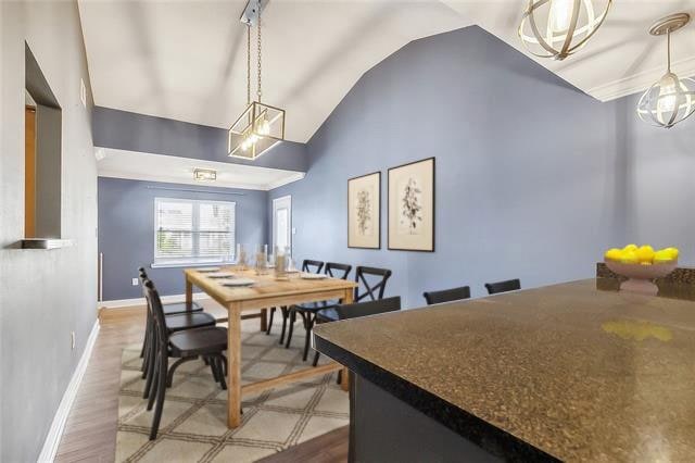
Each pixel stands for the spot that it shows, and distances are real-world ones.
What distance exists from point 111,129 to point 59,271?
267 centimetres

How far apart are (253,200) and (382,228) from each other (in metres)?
3.56

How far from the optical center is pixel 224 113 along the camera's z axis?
4.28m

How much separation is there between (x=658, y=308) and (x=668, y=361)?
61cm

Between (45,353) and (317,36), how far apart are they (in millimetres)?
3296

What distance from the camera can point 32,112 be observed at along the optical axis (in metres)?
1.77

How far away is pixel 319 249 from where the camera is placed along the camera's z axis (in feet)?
16.6

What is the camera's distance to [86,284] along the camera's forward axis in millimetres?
2945

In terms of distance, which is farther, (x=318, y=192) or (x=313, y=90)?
(x=318, y=192)

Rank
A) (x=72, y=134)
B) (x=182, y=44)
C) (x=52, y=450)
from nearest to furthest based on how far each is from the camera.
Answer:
1. (x=52, y=450)
2. (x=72, y=134)
3. (x=182, y=44)

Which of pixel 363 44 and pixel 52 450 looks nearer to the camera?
pixel 52 450

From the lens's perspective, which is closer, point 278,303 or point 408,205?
point 278,303

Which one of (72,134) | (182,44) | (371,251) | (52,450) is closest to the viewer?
(52,450)

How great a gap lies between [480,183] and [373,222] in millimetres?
1471

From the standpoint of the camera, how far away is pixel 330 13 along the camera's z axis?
117 inches

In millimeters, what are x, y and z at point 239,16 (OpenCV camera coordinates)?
(-966, -1916, 2896)

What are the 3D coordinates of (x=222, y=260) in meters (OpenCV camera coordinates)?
(-2.40, 0.55, 6.19)

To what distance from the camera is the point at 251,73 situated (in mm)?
3674

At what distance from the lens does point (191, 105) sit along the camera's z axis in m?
4.03

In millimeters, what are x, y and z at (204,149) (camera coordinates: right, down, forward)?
(-1936, -1112, 4395)

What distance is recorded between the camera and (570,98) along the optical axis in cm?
226

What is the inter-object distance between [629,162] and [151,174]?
19.7ft

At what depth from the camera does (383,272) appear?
2.98 metres
